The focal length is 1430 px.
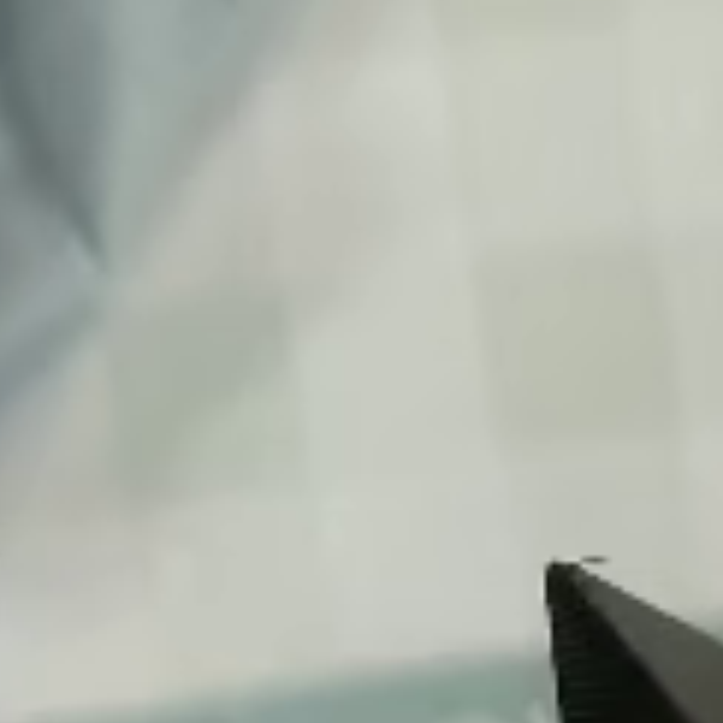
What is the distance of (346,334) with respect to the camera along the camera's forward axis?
0.294 m

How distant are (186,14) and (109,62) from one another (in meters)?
0.018

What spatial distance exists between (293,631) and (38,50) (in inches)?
5.12

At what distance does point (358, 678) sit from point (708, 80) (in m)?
0.143

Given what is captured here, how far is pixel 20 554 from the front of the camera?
29.3cm

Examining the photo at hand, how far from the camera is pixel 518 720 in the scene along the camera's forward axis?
0.303 meters

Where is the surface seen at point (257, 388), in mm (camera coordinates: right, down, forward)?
(-21, 6, 294)

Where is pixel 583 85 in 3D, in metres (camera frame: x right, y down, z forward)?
(0.045, -0.056, 0.293)

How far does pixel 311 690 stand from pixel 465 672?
1.29 inches

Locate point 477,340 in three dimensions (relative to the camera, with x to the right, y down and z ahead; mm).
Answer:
(24, -4, 296)

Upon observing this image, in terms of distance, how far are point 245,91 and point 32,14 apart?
4.5 cm

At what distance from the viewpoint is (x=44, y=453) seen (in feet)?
0.956

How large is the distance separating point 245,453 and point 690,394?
0.093 meters

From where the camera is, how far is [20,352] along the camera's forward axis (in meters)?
0.289

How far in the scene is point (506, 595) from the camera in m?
0.301

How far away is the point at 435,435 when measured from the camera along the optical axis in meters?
0.297

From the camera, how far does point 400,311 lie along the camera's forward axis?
29.5 centimetres

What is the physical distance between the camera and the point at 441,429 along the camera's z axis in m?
0.297
